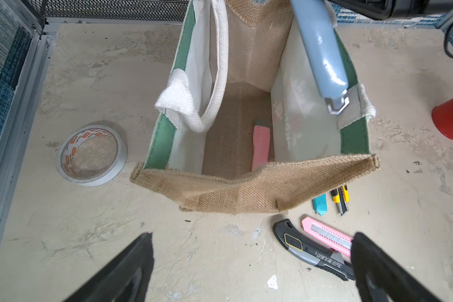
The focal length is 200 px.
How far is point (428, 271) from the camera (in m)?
0.363
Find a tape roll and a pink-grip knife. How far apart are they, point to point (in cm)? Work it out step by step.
Tape roll: at (93, 131), depth: about 34.3 cm
Pink-grip knife: at (326, 235), depth: about 35.4 cm
Offset across the image: about 43.5 cm
Depth offset = 35.4 - 34.3 = 1.1 cm
Distance = sqrt(offset across the image^2 + depth offset^2) = sqrt(43.5^2 + 1.1^2) = 43.5 cm
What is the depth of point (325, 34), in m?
0.192
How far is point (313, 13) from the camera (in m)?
0.190
